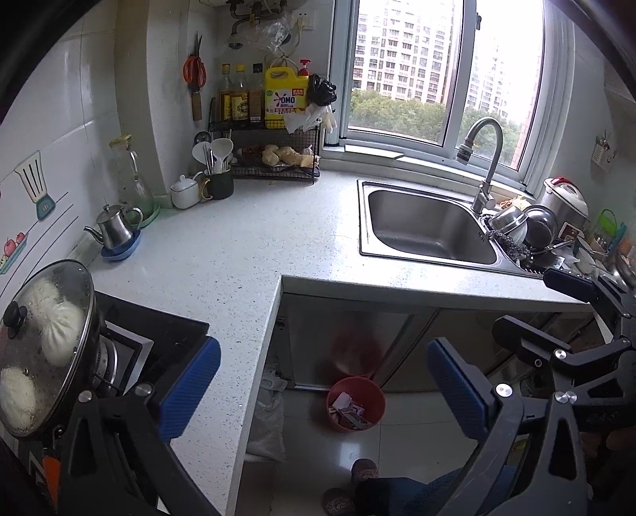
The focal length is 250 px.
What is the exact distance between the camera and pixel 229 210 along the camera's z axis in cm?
63.2

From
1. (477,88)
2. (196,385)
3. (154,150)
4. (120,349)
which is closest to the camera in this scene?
(196,385)

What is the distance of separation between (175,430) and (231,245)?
1.627 feet

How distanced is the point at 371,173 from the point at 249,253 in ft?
1.940

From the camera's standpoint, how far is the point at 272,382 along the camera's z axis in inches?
31.42

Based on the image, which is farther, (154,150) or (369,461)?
(369,461)

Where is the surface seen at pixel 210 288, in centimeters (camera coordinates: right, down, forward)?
(-21.1, 4.2, 42.8)

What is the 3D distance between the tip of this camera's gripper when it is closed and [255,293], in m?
0.323

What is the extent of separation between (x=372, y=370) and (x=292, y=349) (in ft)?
1.000

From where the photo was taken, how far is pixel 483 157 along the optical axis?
86.6cm

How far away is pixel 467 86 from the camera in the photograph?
0.632m

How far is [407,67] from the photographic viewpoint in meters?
0.667

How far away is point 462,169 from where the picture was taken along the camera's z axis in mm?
863

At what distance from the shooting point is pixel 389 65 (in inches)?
26.46

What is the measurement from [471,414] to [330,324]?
542mm

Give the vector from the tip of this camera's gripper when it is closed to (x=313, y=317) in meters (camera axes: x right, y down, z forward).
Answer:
(-0.018, 0.089, 0.447)

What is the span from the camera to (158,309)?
37.9 cm

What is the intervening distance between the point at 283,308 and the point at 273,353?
27.2 centimetres

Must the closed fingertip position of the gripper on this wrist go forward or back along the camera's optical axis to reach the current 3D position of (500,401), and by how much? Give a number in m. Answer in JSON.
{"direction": "back", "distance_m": 0.074}

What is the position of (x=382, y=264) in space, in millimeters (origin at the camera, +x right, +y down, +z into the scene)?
(130, -3, 505)

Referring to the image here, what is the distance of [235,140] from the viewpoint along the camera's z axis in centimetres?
77.0

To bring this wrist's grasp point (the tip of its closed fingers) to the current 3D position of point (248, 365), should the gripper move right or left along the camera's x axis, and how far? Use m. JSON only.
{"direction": "left", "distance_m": 0.108}

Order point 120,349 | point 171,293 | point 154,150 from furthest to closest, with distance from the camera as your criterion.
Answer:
point 154,150 > point 171,293 > point 120,349

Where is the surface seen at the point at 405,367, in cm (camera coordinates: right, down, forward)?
(29.6, 35.7, 77.1)

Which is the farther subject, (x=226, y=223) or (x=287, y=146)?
(x=287, y=146)

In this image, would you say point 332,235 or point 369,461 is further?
point 369,461

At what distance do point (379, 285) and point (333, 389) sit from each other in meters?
0.568
